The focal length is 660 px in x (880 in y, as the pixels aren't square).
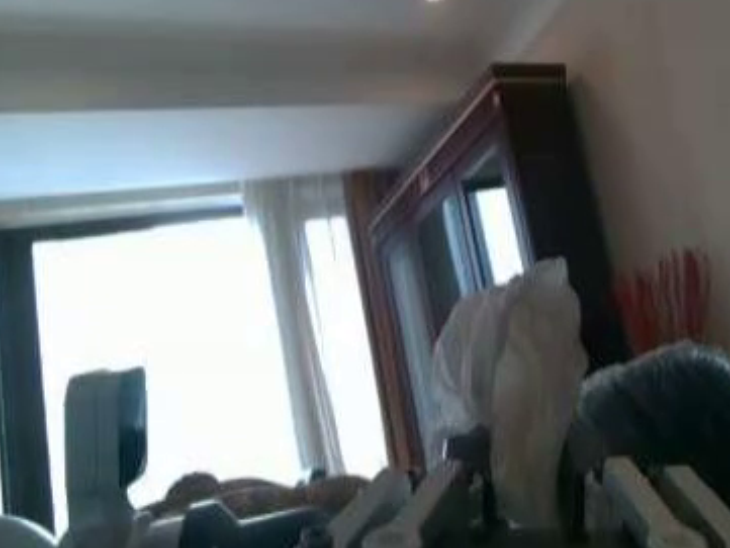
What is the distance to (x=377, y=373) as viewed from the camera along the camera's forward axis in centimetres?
414.0

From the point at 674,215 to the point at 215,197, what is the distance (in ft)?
9.260

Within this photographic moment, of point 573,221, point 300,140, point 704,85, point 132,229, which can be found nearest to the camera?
point 704,85

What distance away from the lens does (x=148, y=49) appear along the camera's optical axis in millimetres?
3061

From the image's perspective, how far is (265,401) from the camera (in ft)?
13.620

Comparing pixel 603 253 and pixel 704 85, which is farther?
pixel 603 253

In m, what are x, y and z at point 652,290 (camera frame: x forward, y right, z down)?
(2.460, 1.138, 0.051)

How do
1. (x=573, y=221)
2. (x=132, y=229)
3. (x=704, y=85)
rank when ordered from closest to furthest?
(x=704, y=85) < (x=573, y=221) < (x=132, y=229)

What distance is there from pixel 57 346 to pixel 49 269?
0.331 m

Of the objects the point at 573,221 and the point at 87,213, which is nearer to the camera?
the point at 573,221

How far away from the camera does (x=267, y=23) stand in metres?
3.110

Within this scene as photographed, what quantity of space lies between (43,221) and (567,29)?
2971 millimetres

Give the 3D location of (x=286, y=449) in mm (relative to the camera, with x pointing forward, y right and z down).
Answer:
(4121, -446, 789)

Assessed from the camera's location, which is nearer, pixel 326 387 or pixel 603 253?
pixel 603 253

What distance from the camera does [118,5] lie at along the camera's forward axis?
2808 mm

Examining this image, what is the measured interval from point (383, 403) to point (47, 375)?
5.942ft

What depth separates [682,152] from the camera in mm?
2416

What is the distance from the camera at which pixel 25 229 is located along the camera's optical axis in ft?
13.033

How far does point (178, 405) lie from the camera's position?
4017 millimetres

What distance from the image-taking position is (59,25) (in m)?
2.860

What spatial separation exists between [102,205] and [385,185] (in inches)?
66.11

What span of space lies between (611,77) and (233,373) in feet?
8.371

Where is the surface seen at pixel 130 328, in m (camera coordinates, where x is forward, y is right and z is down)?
(4.043, -1.304, 0.228)
